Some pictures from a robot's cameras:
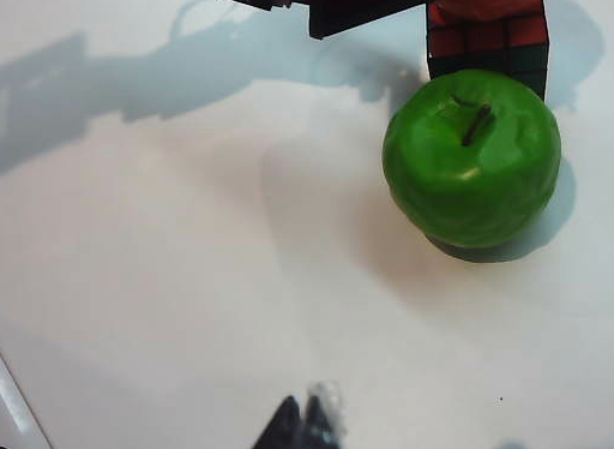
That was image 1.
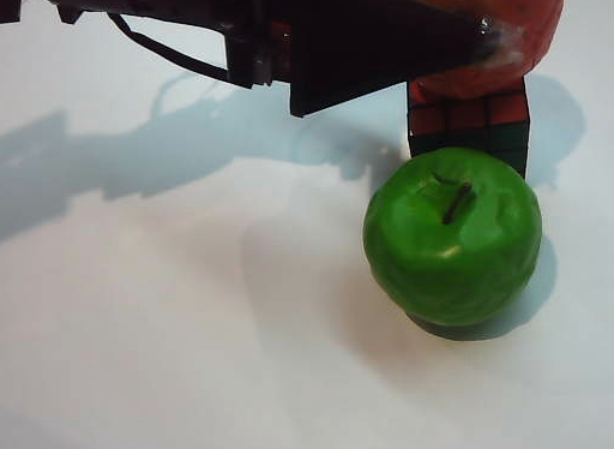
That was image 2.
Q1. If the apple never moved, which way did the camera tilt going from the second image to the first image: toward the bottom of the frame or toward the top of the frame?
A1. toward the bottom of the frame

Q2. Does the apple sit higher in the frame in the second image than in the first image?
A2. no

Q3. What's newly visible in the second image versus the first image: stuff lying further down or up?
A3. up

